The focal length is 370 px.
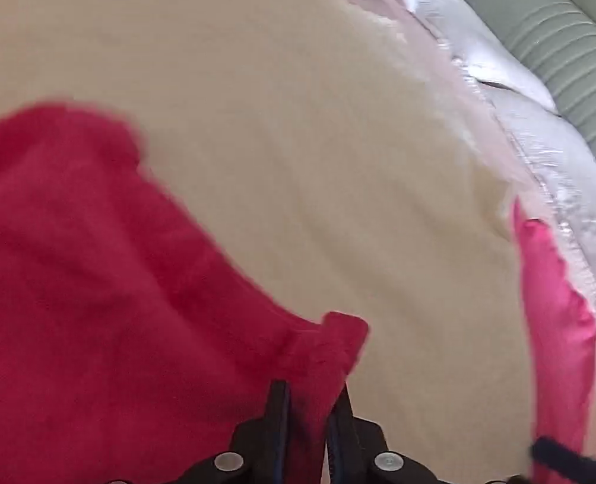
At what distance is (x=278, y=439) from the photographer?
70 mm

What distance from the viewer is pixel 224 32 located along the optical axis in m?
0.228

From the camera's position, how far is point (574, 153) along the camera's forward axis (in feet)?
1.922

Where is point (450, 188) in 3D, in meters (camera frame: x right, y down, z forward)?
(0.116, -0.044, 0.266)

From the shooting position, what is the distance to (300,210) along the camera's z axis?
17.4 centimetres

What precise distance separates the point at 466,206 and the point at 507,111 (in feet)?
1.441

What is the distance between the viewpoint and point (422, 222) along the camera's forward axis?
22.1 centimetres

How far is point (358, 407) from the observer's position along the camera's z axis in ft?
0.444

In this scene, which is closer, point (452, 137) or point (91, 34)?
point (91, 34)

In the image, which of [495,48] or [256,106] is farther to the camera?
[495,48]

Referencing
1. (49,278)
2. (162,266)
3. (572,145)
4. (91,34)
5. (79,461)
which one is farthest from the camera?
(572,145)

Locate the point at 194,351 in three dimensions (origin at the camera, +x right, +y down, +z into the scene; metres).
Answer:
(-0.032, 0.033, 0.107)

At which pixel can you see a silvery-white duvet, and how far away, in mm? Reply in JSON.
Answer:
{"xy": [567, 176], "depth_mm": 522}

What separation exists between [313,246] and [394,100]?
0.653 feet

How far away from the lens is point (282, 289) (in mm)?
147

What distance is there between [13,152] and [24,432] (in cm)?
10.0

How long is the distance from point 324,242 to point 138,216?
0.085m

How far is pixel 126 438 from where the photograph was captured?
8.5 centimetres
